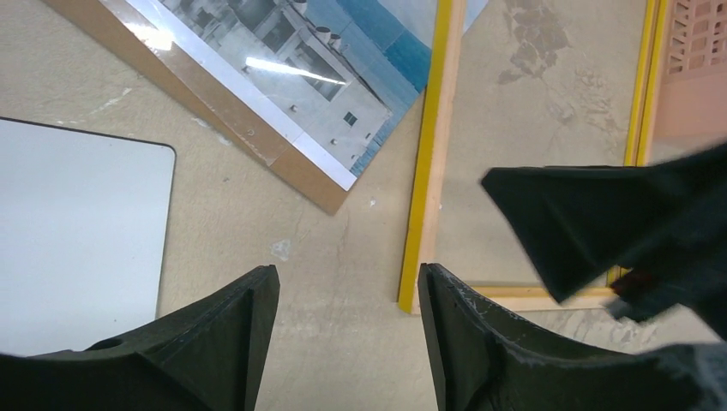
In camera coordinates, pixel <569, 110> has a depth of 416 millimetres.
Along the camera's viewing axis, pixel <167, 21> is 235 millimetres out.
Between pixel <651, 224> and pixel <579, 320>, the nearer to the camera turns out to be pixel <651, 224>.
